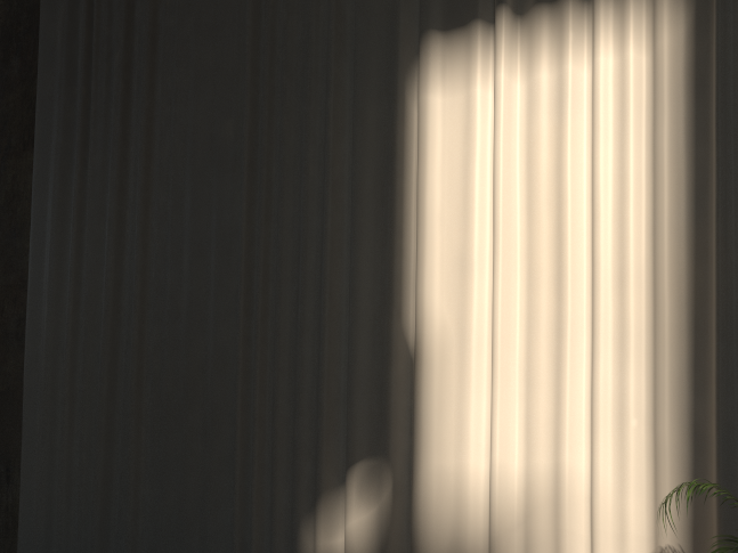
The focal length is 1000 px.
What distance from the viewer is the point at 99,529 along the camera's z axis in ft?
26.5

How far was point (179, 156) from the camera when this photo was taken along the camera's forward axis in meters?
8.31

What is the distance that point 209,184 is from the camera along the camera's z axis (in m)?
8.08

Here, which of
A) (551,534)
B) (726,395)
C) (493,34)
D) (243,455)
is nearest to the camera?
(726,395)

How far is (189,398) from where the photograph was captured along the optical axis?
7.78 meters

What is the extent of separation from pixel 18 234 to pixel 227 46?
9.76ft

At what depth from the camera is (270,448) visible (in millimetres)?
7287

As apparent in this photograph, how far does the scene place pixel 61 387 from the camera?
28.8 feet

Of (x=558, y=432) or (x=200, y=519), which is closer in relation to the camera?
(x=558, y=432)

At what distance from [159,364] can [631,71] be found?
4.20 meters

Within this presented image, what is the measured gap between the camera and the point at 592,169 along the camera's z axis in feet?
20.4

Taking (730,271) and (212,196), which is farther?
(212,196)

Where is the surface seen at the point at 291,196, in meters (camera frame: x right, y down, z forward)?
(-0.57, -0.57, 7.58)

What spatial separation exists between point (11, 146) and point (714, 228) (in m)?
6.88

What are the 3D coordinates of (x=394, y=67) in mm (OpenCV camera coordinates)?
(172, -1401, 7191)

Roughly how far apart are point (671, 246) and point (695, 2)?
4.67 ft

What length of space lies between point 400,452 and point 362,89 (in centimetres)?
256

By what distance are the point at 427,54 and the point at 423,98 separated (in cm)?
30

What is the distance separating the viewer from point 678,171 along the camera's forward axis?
593cm

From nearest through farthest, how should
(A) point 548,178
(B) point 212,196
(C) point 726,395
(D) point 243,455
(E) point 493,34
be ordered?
(C) point 726,395 < (A) point 548,178 < (E) point 493,34 < (D) point 243,455 < (B) point 212,196

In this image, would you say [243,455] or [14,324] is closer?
[243,455]

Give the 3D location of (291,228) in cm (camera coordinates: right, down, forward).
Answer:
(-57, -34, 753)

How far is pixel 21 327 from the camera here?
371 inches
